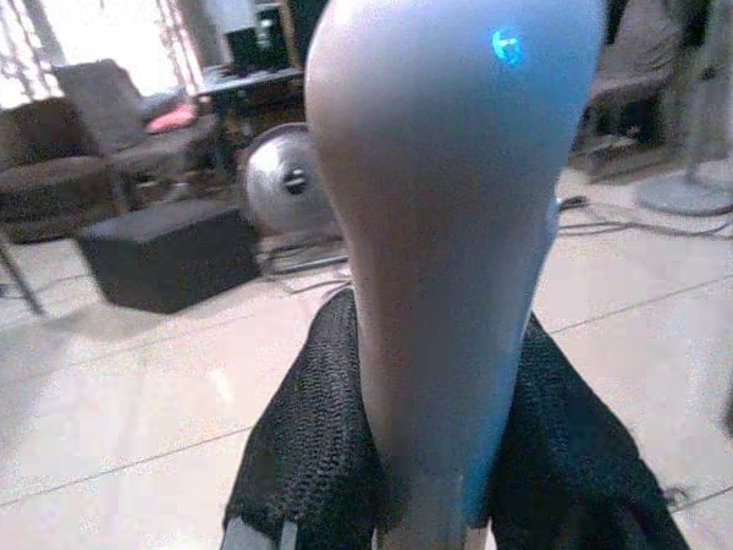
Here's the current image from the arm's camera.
Estimate the camera's range to the surface at (317, 358). Use inches.

The surface at (317, 358) sits about 2.7 inches away.

What depth would a depth sensor at the camera report for the surface at (596, 45) in inches?

2.6 inches, roughly.

how far is it the surface at (703, 523) to the surface at (425, 483)
Use inches.

Roughly 39.3 inches.

For the surface at (703, 523) and the surface at (453, 477), how much farther from the camera is the first in inches?

By about 29.3 inches.

What's the camera's distance to the surface at (461, 161) in inches?

I'd say 2.4 inches.

how far away is the surface at (507, 427) from the camera in this shot
Use inches.

The surface at (507, 427) sits about 2.6 inches away.

Depth to the surface at (425, 483), please. Use inches.

Estimated at 2.5 inches.

How much is the distance from the surface at (317, 358) to the surface at (596, 45) in inches?

roughly 2.2 inches

